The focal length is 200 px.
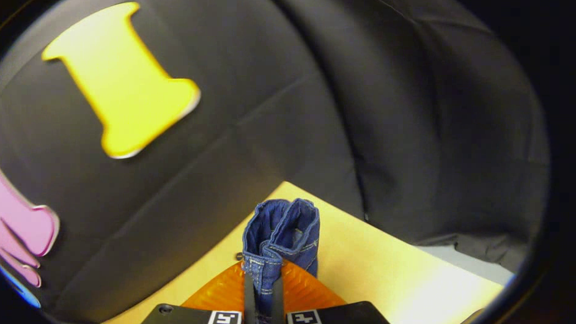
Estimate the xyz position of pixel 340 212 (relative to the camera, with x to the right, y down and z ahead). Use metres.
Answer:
(0.100, 0.104, 0.347)

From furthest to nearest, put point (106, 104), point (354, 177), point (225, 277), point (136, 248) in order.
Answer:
point (354, 177), point (136, 248), point (106, 104), point (225, 277)

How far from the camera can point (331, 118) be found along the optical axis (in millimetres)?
518

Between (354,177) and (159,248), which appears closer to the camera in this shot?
(159,248)

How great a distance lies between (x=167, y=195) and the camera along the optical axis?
0.932ft

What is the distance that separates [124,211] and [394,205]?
32.03 inches

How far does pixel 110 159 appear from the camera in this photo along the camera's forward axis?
7.67 inches

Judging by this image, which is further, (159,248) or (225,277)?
(159,248)

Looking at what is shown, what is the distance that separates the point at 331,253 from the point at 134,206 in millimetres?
333

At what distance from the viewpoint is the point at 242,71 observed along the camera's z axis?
0.313 meters

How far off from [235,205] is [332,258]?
239mm

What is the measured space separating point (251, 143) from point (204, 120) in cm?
11.9

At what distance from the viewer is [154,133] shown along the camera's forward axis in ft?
0.767

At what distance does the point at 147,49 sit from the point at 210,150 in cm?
22.6

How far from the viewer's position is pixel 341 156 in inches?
22.92

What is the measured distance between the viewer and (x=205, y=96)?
28.2 cm

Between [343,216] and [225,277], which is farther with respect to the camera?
[343,216]

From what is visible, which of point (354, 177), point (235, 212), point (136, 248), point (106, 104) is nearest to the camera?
point (106, 104)

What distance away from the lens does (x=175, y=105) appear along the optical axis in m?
0.247

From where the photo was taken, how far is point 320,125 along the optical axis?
19.85 inches

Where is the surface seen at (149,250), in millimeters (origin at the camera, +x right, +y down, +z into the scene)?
(-259, 192, 270)

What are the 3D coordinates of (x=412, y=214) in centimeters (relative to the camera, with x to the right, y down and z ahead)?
(50.5, 22.0, 64.3)

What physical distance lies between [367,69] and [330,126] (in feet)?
0.673
